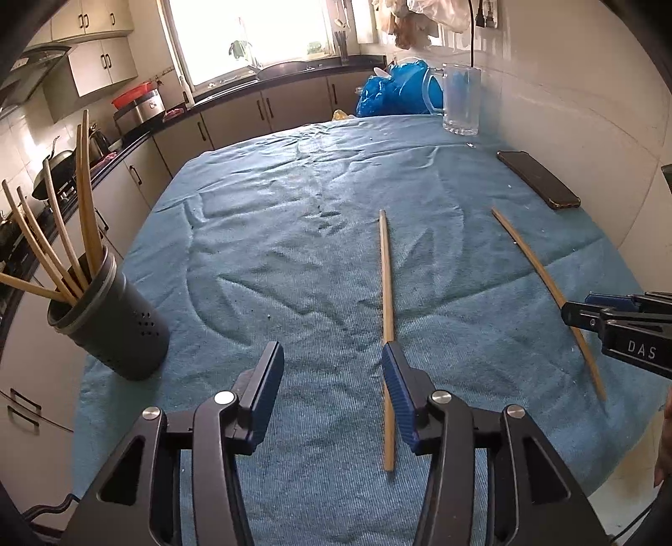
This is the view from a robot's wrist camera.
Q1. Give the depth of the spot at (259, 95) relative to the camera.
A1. 1.101m

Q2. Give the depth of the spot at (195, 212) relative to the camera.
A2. 0.333m

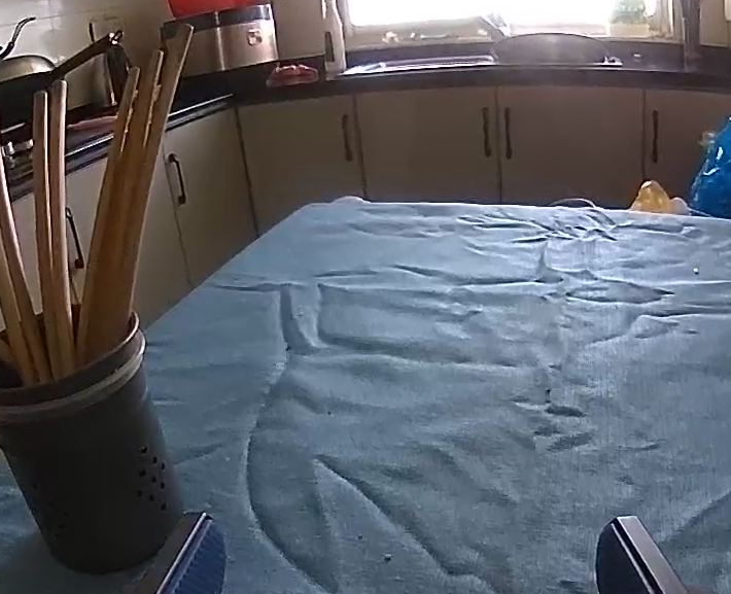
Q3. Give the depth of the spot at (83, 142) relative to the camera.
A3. 1.236m

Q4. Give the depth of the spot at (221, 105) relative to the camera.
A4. 1.642m

